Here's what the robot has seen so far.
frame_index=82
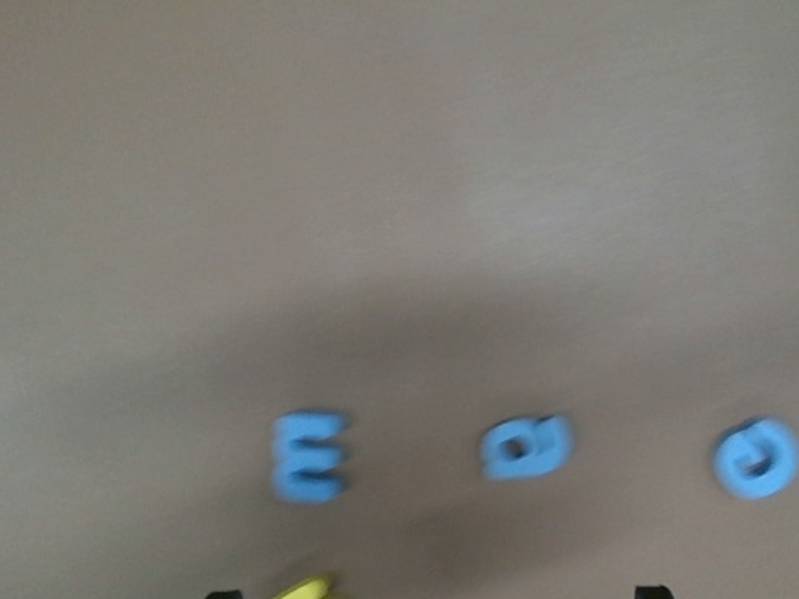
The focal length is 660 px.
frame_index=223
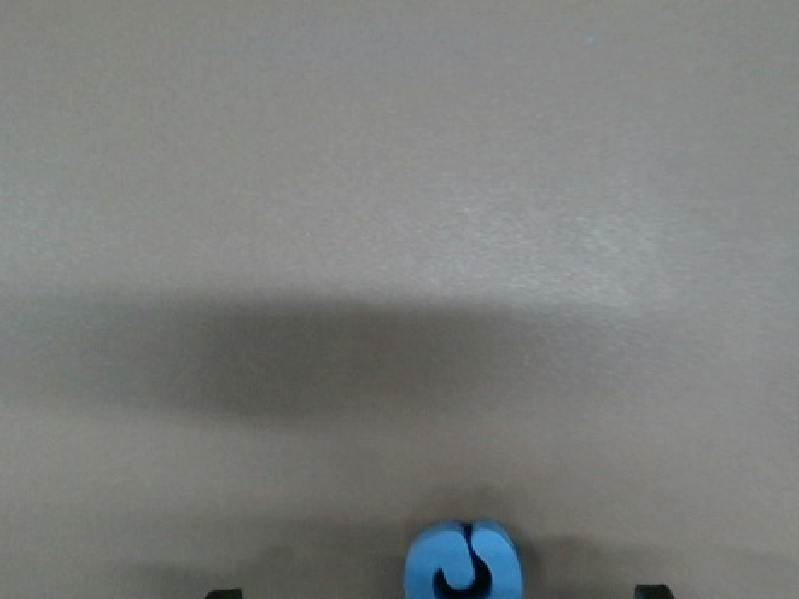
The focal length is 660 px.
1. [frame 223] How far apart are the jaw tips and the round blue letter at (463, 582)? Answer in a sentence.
Distance is 1.2 centimetres.
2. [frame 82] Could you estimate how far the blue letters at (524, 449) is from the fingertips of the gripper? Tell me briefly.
approx 12.1 centimetres
